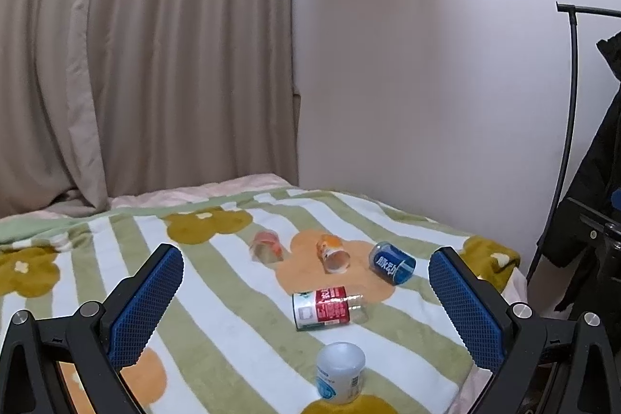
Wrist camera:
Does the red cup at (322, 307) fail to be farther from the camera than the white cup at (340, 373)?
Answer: no
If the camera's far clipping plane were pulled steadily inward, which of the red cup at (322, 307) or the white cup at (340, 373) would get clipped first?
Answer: the red cup
